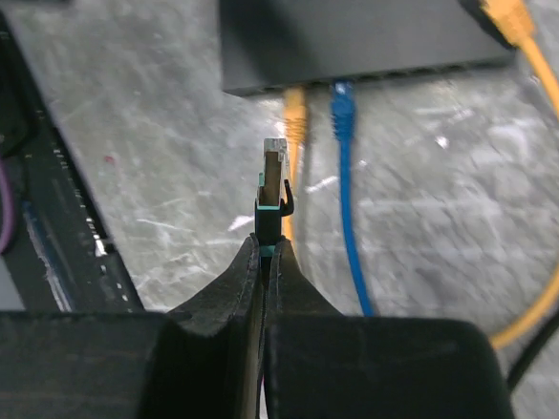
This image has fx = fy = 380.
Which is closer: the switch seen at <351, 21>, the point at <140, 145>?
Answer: the switch seen at <351, 21>
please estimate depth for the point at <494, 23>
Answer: 16.6 centimetres
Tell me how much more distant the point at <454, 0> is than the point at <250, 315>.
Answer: 10.2 centimetres
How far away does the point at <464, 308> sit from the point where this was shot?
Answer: 22.1 centimetres
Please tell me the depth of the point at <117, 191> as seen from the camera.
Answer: 30.2 centimetres
